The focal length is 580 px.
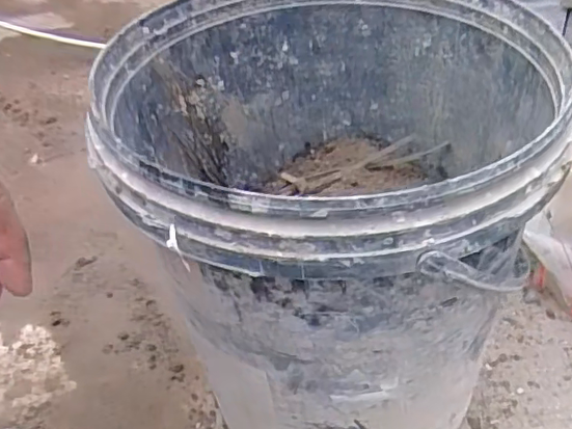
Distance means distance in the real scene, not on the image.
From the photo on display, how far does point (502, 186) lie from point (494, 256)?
0.074 m

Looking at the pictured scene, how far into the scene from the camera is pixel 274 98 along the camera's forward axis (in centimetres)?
56.2

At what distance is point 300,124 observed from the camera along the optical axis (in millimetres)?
585

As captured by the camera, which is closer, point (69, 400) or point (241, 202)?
point (241, 202)

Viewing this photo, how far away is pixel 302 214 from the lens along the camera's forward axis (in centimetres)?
27.8

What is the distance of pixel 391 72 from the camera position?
0.533 metres

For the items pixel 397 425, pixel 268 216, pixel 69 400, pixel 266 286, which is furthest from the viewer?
pixel 69 400

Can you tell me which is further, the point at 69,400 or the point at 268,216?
the point at 69,400

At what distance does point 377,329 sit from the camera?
1.139ft

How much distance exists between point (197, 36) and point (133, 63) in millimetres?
75

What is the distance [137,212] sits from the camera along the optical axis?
0.328 meters

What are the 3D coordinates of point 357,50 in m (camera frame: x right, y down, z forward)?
(0.066, -0.146, 0.532)

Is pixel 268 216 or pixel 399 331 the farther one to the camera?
pixel 399 331

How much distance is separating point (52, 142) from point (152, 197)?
2.700ft

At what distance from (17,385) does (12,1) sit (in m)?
1.167

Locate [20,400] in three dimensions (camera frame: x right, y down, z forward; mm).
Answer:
(-290, 206, 656)

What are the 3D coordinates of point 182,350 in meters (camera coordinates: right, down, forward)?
(-0.119, 0.160, 0.680)

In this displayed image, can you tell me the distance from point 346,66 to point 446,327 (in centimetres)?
27.9

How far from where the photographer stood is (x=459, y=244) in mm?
289

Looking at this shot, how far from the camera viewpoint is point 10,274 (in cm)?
29.3

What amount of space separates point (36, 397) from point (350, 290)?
48.7 centimetres

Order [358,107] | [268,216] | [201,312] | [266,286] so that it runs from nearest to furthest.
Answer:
[268,216]
[266,286]
[201,312]
[358,107]

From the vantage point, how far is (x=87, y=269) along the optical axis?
810mm
